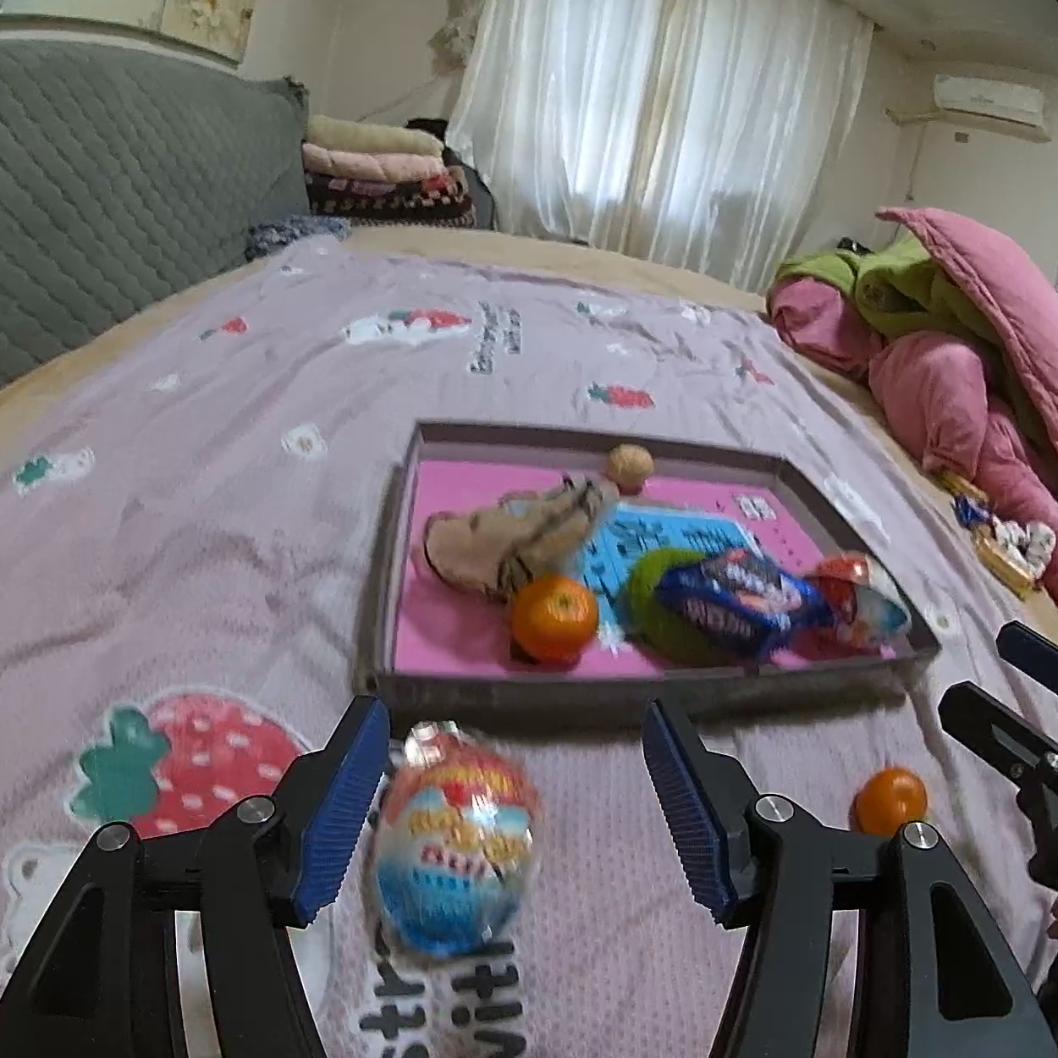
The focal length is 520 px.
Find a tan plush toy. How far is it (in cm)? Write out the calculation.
Location: (508, 544)
Opposite edges: (512, 494), (536, 576)
Span in pixels = √((536 - 512)² + (576 - 494)²) = 85 px
True span ≈ 3.7 cm
Distance from the camera = focal length × true span / span in pixels = 520 × 3.7 / 85 = 22.6 cm
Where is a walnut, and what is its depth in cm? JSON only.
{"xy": [629, 467], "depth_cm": 35.4}
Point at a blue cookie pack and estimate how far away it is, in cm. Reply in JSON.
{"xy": [741, 602], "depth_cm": 21.4}
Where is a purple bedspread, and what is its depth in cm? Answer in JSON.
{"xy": [130, 531], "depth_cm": 25.2}
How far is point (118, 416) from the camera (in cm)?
34.2
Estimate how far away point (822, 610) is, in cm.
22.5
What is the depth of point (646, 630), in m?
0.246
